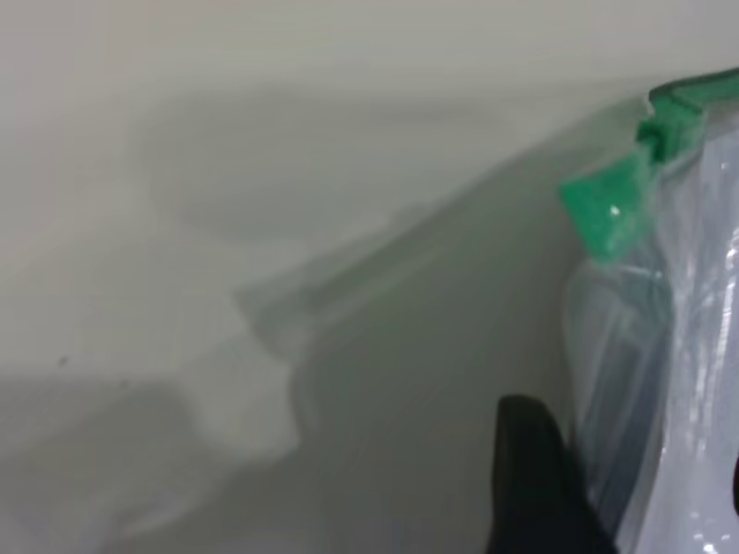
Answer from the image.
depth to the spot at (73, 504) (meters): 0.131
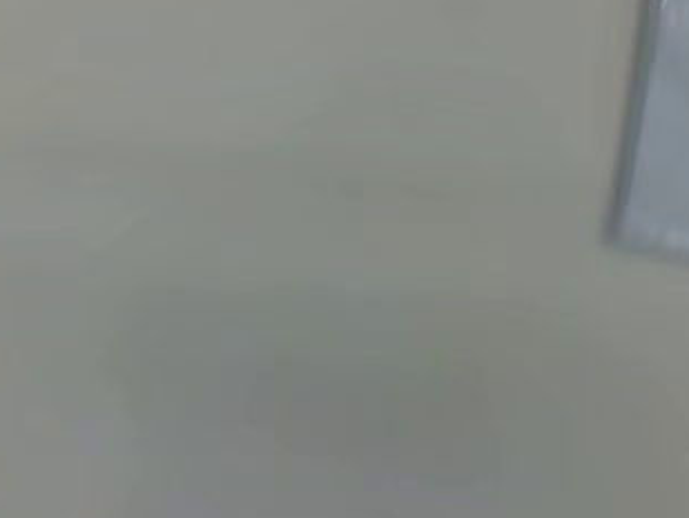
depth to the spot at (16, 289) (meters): 0.522
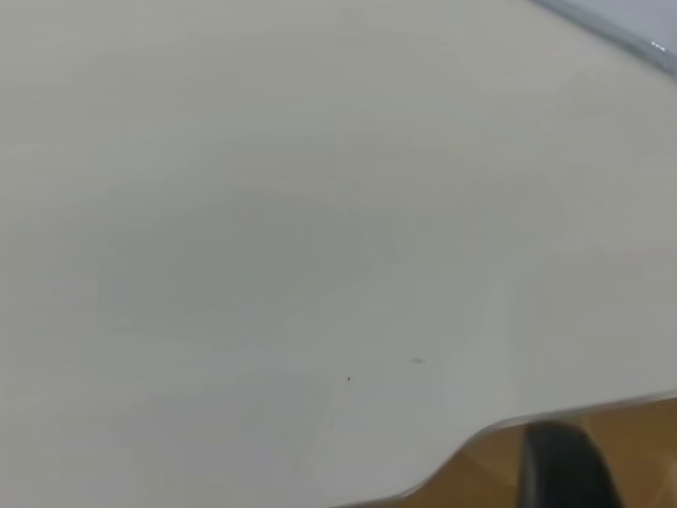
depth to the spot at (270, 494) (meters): 0.437
